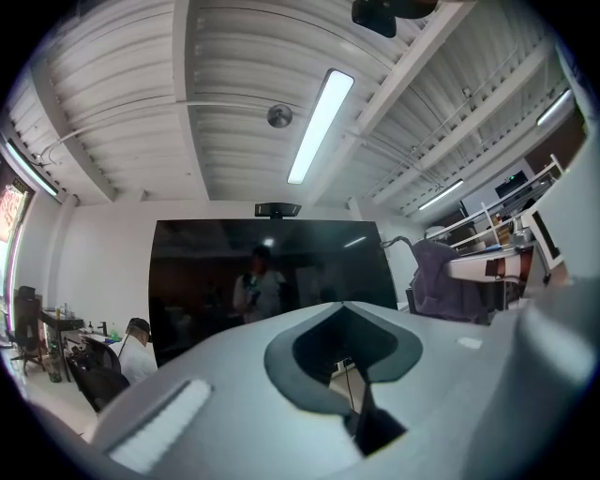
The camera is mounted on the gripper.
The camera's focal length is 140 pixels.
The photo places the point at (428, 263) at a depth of 15.9 cm.
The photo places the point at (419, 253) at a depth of 17.3 cm.
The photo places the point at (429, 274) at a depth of 15.7 cm.
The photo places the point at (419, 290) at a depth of 17.2 cm.
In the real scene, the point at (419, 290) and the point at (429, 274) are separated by 3.2 cm, point to point.
